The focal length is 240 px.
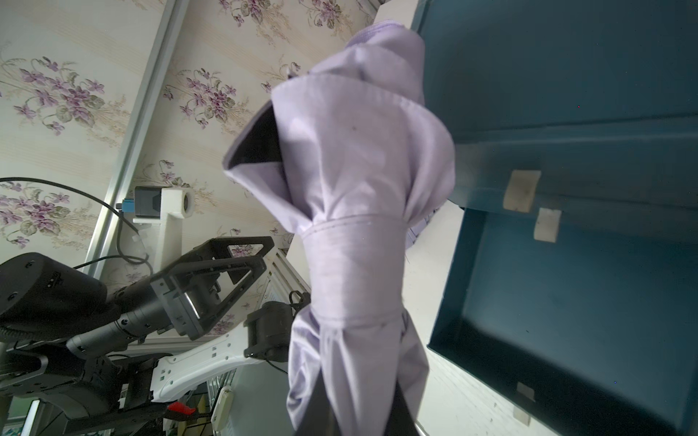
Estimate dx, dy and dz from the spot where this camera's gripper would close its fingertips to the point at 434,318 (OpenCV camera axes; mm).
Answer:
(116, 81, 247)

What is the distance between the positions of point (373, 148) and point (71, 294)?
31.0 centimetres

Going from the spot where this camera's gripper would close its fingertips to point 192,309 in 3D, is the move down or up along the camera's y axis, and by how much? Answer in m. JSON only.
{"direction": "down", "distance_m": 0.030}

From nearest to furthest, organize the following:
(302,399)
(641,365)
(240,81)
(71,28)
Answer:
(302,399) → (641,365) → (71,28) → (240,81)

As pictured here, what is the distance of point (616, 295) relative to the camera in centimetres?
22.1

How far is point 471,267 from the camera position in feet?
1.020

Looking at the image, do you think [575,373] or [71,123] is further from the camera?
[71,123]

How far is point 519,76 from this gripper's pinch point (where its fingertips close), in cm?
14.2

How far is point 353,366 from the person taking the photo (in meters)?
0.062

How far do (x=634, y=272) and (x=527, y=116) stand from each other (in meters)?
0.218

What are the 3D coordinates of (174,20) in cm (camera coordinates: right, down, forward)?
(-34.5, -35.7, 47.8)

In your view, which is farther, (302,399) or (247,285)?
(247,285)

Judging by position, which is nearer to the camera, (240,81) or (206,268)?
(206,268)

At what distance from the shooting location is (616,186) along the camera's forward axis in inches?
4.69

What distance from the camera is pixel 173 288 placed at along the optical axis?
227 millimetres

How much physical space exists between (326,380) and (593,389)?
294mm

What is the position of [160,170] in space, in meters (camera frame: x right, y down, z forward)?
(-0.425, -0.097, 0.546)

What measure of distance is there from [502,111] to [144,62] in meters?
0.646

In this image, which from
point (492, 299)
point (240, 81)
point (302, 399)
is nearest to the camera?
point (302, 399)

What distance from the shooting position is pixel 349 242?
6.8cm

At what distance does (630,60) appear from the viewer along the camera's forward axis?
0.299 ft

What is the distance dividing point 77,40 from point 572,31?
27.36 inches

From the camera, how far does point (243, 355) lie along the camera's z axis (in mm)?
399

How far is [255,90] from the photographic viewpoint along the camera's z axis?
0.609 meters

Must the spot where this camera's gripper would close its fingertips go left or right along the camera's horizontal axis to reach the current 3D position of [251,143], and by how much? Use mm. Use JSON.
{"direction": "left", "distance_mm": 35}

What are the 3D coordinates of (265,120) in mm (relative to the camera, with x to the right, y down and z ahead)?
(-30, -31, 85)

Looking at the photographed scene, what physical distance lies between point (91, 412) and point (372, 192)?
1.778 feet
